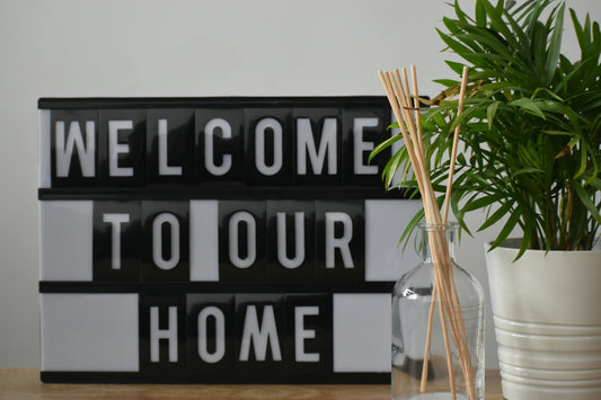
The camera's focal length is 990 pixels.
[request] Jaw opening for the reed stick at x=445, y=198?
[reply] 0.3 cm.
[request] Looking at the picture, what's the actual width of the black letter board sign?
(A) 19.7 cm
(B) 29.0 cm
[reply] B
[request] Test: the glass bottle neck width greater than 7.3 cm?
(A) Yes
(B) No
[reply] B
[request] Can u tell how long the reed stick at x=445, y=198 is
(A) 15.1 cm
(B) 31.2 cm
(C) 21.7 cm
[reply] C
[request] what depth is the black letter board sign at
(A) 54.9 cm
(B) 77.3 cm
(C) 38.9 cm
[reply] B
[request] distance the black letter board sign at x=214, y=242 and the glass bottle neck at x=436, y=239
(A) 34.3 cm
(B) 19.1 cm
[reply] B
